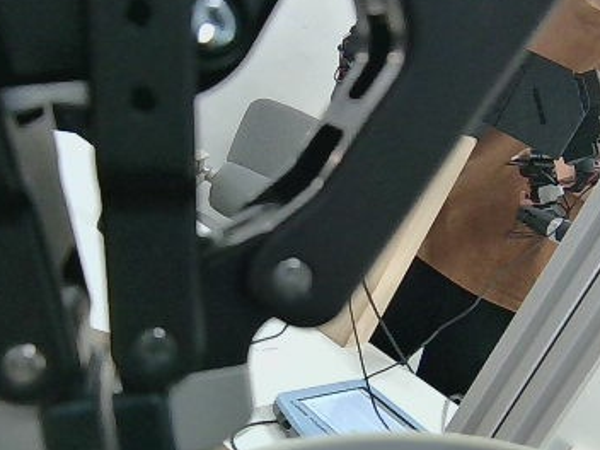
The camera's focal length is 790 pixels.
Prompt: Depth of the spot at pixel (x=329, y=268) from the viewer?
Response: 11.2 cm

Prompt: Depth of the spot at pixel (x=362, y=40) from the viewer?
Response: 11.9 cm

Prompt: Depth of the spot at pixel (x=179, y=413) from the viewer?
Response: 11.8 cm

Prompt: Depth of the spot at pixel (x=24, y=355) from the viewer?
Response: 10.8 cm

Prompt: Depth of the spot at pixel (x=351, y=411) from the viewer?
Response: 103.4 cm

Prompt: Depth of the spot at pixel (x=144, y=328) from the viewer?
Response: 11.0 cm

